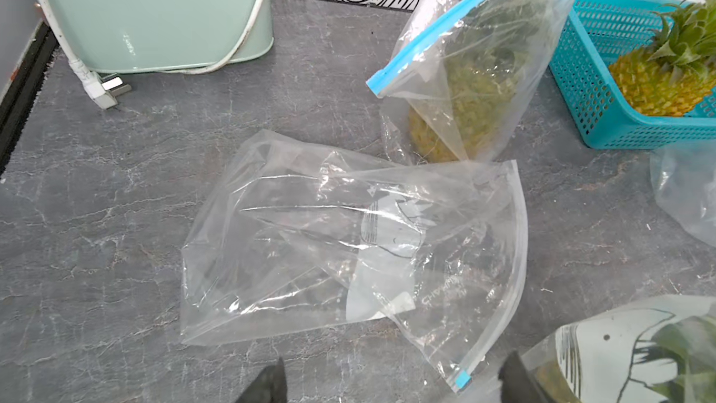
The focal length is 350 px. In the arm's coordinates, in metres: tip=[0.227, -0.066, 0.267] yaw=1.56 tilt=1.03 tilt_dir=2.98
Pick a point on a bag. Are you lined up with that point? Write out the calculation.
Bag: pixel (455, 86)
Going straight down, the gripper lands at: (319, 398)
Gap right in the image ~ 0.091 m
Gap up in the image ~ 0.233 m
Image right, in the arm's axes = (cos(yaw), sin(yaw)) = (cos(1.56), sin(1.56)) = (0.011, 1.000)
Image up, in the arm's axes = (-sin(yaw), cos(yaw)) = (-1.000, 0.011)
Move = gap right * image right + gap up * image up = 0.091 * (0.011, 1.000) + 0.233 * (-1.000, 0.011) = (-0.232, 0.094) m
Goal = tip + move = (0.227, -0.066) + (-0.232, 0.094) = (-0.005, 0.028) m
Distance to move = sqrt((-0.232)**2 + 0.094**2) = 0.250 m
Lined up (within 0.02 m)? 0.250 >= 0.02, so no
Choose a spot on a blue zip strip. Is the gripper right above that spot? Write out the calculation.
Blue zip strip: pixel (427, 38)
Going straight down, the gripper lands at: (319, 398)
Gap right in the image ~ 0.040 m
Gap up in the image ~ 0.203 m
Image right, in the arm's axes = (cos(yaw), sin(yaw)) = (cos(1.56), sin(1.56)) = (0.011, 1.000)
Image up, in the arm's axes = (-sin(yaw), cos(yaw)) = (-1.000, 0.011)
Move = gap right * image right + gap up * image up = 0.040 * (0.011, 1.000) + 0.203 * (-1.000, 0.011) = (-0.203, 0.042) m
Goal = tip + move = (0.227, -0.066) + (-0.203, 0.042) = (0.024, -0.024) m
Distance to move = sqrt((-0.203)**2 + 0.042**2) = 0.207 m
Lined up (within 0.02 m)? 0.207 >= 0.02, so no
